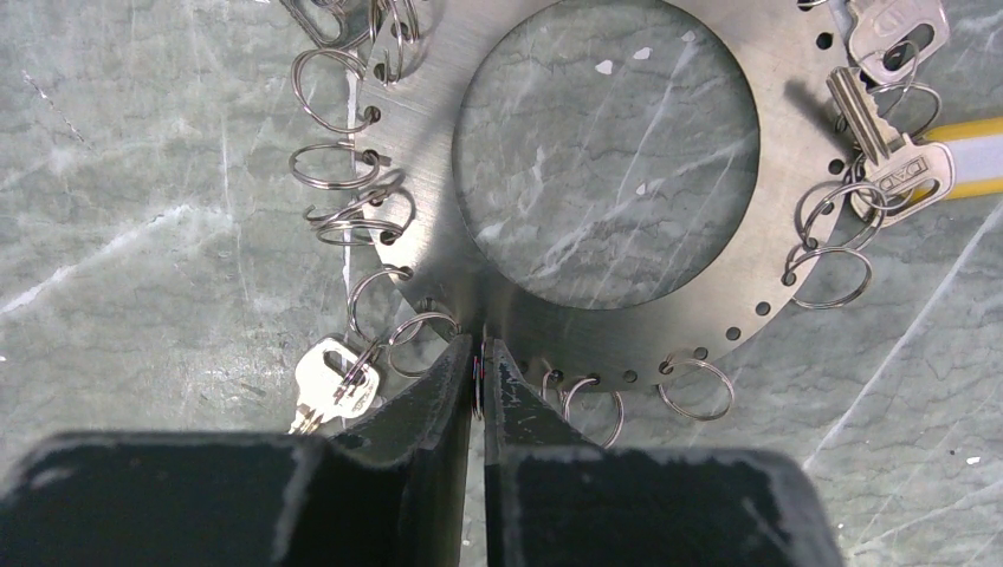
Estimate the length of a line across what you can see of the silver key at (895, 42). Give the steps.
Physical span: about 2.7 cm
Edge pixels: (847, 42), (945, 42)
Span in pixels = 945 - 847 = 98 px
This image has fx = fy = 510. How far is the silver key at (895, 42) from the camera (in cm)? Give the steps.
Distance from the camera = focal length * physical span / span in pixels = 510 * 2.7 / 98 = 14.1 cm
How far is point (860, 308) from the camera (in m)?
0.158
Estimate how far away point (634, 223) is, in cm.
15.1
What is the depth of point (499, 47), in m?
0.139
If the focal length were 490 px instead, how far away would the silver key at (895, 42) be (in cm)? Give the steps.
Distance from the camera = focal length * physical span / span in pixels = 490 * 2.7 / 98 = 13.5 cm
